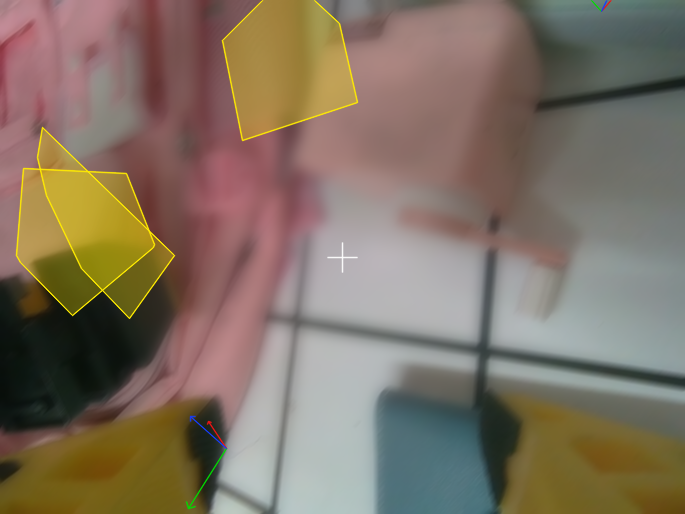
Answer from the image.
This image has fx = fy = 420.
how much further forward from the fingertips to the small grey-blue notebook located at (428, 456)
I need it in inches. Depth-wise, along the approach, the small grey-blue notebook located at (428, 456) lies in front of the fingers by 1.6 inches.
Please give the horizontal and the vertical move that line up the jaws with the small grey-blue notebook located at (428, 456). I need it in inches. The alignment correction needed for the small grey-blue notebook located at (428, 456) in the gripper's frame is 1.2 inches right and 2.5 inches down.
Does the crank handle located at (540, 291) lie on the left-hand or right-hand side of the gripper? In the photo, the crank handle located at (540, 291) is found to the right of the gripper.
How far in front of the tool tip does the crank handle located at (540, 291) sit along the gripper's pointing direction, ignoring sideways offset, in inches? Counting only the direction the gripper points, the crank handle located at (540, 291) is ahead of the jaw tips by 2.8 inches.
